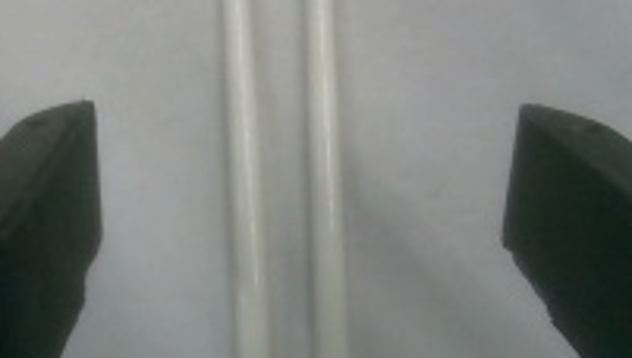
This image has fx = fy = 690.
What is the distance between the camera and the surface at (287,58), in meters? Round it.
0.14m

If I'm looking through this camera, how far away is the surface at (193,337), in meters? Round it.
0.14m

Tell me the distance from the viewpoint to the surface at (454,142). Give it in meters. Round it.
0.15m

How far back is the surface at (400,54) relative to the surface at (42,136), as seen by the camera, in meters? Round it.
0.06m

